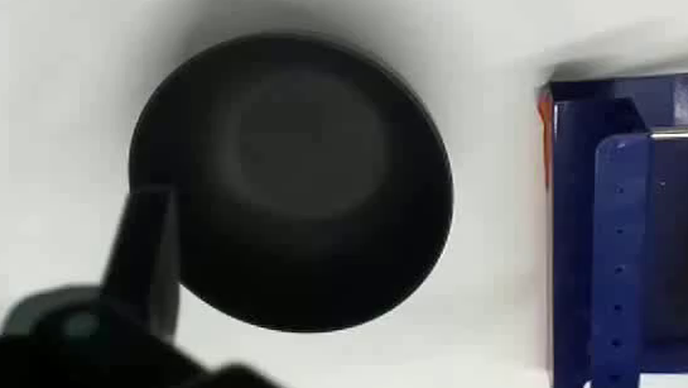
What's the z-distance of the spot at x=125, y=36 from the camera? Roughly is fine. Say it as you would aloud.
Answer:
fifty-six centimetres
what depth is the spot at x=312, y=163 at
Roughly is fine. Say it as you would aloud.
Answer:
fifty-six centimetres
How far do you reckon the spot at x=125, y=36 is from the spot at x=371, y=15? Roughly is fine. Say it as you would aloud.
Answer:
fifteen centimetres
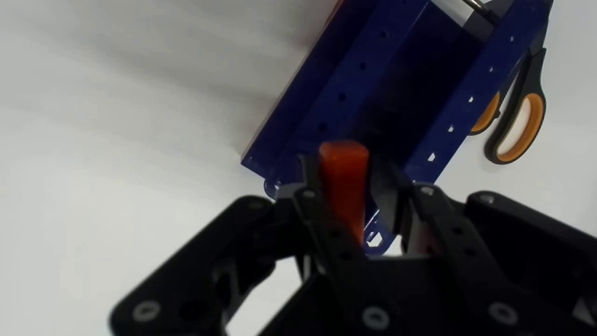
What's the z-distance of the spot at x=184, y=294 from the camera? Roughly is fine. Say it as you would aloud.
Answer:
eight centimetres
what depth is the spot at x=65, y=231 at
Roughly is fine. Say it as you would aloud.
Answer:
thirty-two centimetres
How far do you reckon the spot at x=281, y=125 is from the spot at x=81, y=74? Roughly is fine. Say it as you would aloud.
Answer:
nineteen centimetres
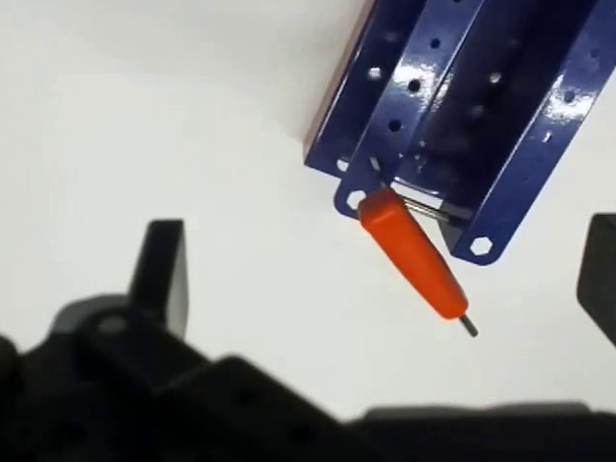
What's the z-distance of the spot at x=527, y=2 from the camera? Roughly is fine. Say it as you would aloud.
Answer:
forty-one centimetres
what depth is the spot at x=240, y=251 at
Roughly is fine. Say it as you would aloud.
Answer:
fifty-one centimetres
How far do you reckon the spot at x=240, y=251 is from the spot at x=41, y=399? Roughly is fine. Say it as you would aloud.
Answer:
forty-one centimetres
